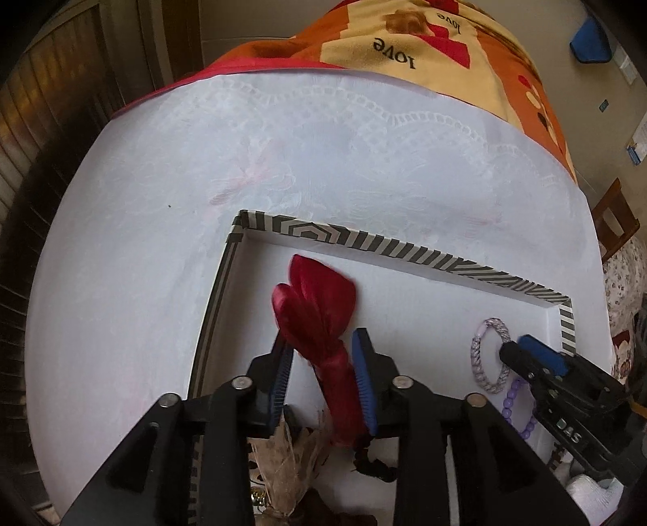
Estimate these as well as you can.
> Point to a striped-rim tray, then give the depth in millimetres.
(404, 245), 147 mm
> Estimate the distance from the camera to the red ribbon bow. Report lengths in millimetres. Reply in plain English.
The distance from the camera to the red ribbon bow is 134 mm.
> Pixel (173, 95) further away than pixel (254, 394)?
Yes.
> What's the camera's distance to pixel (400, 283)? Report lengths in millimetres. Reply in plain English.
Looking through the camera, pixel (400, 283) is about 173 mm away.
